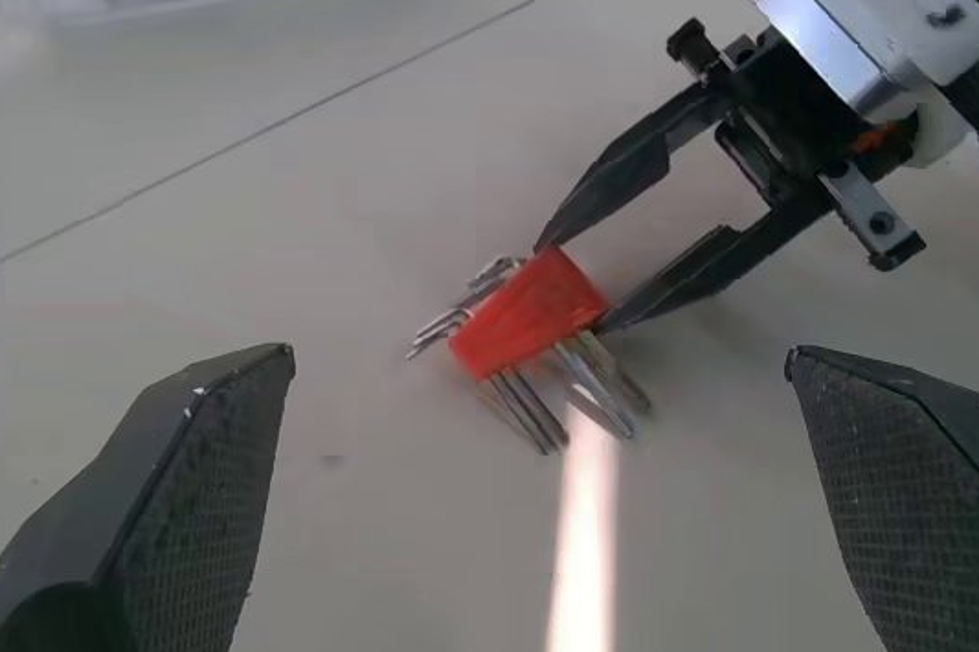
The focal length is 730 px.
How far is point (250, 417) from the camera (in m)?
0.084
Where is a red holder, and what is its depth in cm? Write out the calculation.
Position in the image: (551, 300)
Edges: (467, 369), (583, 274)
Size in pixels = sqrt((583 - 467)**2 + (369 - 274)**2) = 150 px
Actual size ~ 4.9 cm
Depth = focal length * actual size / size in pixels = 730 * 4.9 / 150 = 23.8 cm
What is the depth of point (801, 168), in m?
0.192
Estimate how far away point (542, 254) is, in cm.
23.7
